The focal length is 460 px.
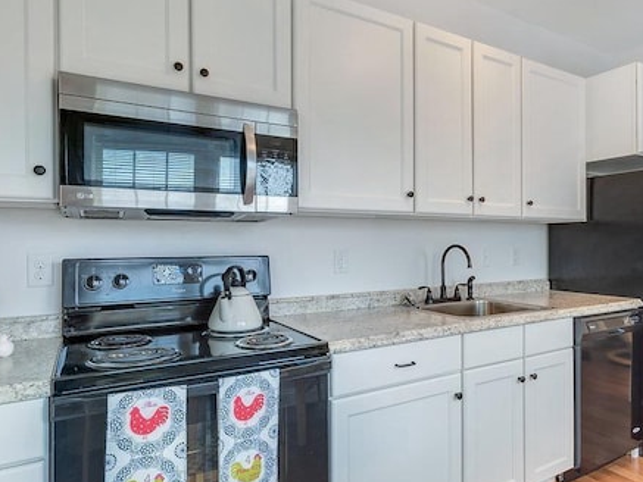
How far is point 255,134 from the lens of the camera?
5.27 ft

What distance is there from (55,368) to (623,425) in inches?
100

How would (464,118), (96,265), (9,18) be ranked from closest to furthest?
(9,18) → (96,265) → (464,118)

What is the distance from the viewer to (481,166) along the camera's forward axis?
2.19 m

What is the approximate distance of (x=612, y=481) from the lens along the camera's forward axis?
2.14m

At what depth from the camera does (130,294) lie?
5.55 ft

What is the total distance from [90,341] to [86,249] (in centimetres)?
36

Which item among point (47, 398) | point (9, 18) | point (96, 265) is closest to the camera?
point (47, 398)

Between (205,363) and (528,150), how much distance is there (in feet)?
6.47

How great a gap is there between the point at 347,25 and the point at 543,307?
1552mm

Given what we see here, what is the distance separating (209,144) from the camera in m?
1.57

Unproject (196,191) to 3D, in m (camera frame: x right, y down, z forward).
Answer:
(-0.40, -0.16, 1.53)

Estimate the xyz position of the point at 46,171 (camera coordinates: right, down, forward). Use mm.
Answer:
(-794, -202, 1416)

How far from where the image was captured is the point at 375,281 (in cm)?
228

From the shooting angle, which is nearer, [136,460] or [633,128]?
[136,460]

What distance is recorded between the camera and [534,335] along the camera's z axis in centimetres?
196

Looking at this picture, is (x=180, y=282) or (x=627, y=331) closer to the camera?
(x=180, y=282)

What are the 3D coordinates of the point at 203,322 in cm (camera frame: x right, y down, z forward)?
(-44, 31, 179)

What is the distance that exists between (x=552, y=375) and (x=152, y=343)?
171 centimetres

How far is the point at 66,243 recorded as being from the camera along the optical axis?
172 cm

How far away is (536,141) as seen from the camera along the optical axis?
2.40 meters

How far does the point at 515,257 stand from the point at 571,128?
83 centimetres

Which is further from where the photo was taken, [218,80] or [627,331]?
[627,331]
